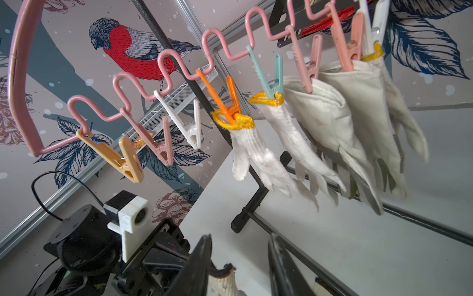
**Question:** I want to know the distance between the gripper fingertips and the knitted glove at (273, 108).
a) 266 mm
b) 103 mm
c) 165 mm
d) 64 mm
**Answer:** c) 165 mm

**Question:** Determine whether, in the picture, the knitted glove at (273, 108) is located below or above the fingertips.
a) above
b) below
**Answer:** a) above

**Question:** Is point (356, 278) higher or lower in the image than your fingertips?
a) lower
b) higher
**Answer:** a) lower

